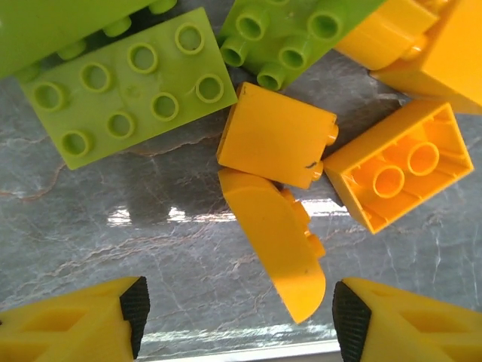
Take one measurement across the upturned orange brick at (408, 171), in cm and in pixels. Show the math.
True size: about 3.6 cm
Opposite edges: (377, 123), (426, 200)
Size in pixels = sqrt((426 - 377)^2 + (200 - 123)^2) = 91 px
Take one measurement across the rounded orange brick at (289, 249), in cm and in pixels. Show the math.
True size: about 5.8 cm
Opposite edges: (247, 174), (320, 303)
Size in pixels = sqrt((320 - 247)^2 + (303 - 174)^2) = 148 px
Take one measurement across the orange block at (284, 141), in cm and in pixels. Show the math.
True size: about 3.9 cm
Opposite edges: (227, 121), (321, 155)
Size in pixels = sqrt((321 - 227)^2 + (155 - 121)^2) = 100 px
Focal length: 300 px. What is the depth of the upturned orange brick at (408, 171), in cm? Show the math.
Depth = focal length * true size / size in pixels = 300 * 3.6 / 91 = 11.9 cm
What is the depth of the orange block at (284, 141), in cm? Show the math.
Depth = focal length * true size / size in pixels = 300 * 3.9 / 100 = 11.7 cm
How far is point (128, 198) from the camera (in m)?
0.127
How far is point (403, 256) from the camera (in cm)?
15.4
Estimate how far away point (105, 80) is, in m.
0.095
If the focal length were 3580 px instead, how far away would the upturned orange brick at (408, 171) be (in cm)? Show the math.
Depth = focal length * true size / size in pixels = 3580 * 3.6 / 91 = 141.6 cm
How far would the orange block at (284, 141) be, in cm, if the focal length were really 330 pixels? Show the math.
Depth = focal length * true size / size in pixels = 330 * 3.9 / 100 = 12.9 cm
